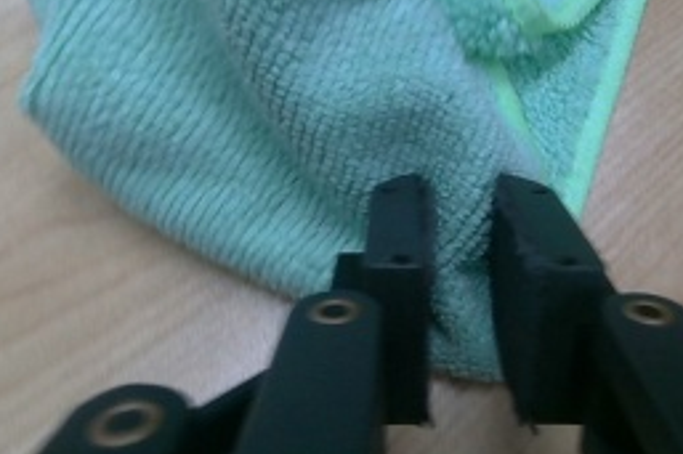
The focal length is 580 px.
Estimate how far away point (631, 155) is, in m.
0.13
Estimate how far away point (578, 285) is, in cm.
7.6
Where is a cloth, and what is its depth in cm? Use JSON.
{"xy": [288, 57], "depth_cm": 9.9}
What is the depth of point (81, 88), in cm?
9.3
